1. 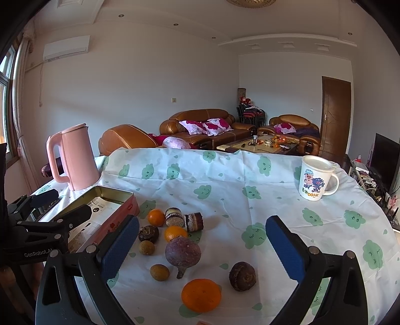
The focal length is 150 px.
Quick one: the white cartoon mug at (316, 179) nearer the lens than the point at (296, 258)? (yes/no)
no

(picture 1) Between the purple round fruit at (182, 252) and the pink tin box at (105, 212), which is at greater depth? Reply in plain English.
The more distant is the pink tin box.

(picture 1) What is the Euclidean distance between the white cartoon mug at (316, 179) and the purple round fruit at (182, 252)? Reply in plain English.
roughly 33.3 cm

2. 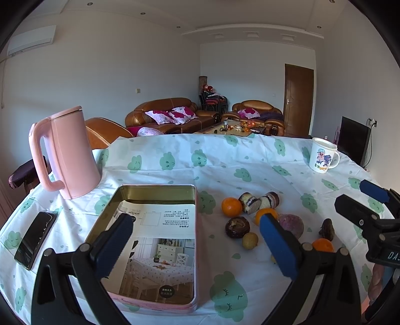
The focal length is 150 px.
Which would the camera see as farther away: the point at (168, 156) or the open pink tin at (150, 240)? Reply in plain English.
Probably the point at (168, 156).

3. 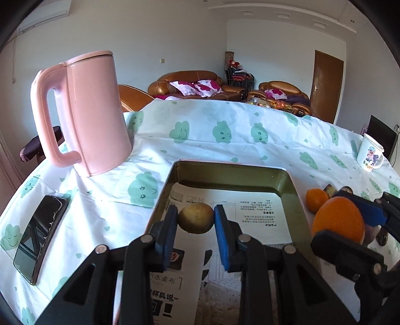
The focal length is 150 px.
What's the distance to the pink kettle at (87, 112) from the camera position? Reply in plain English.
Roughly 18.5 cm from the viewpoint.

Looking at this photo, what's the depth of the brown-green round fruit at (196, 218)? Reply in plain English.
10.7 cm, roughly.

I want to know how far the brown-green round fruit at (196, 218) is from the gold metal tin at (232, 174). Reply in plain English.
Somewhere around 11.0 cm.

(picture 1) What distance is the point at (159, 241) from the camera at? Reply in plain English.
Roughly 24.5 cm.

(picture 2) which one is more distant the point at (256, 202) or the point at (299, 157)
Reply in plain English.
The point at (299, 157) is further.

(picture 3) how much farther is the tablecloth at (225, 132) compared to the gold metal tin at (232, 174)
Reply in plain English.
I'd say 14.1 cm.

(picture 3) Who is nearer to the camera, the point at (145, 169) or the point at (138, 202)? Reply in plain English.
the point at (138, 202)

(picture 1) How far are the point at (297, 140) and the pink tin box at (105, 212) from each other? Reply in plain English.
Around 316.4 cm.

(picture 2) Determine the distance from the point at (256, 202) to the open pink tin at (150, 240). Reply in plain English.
About 18.8 cm, straight-line.

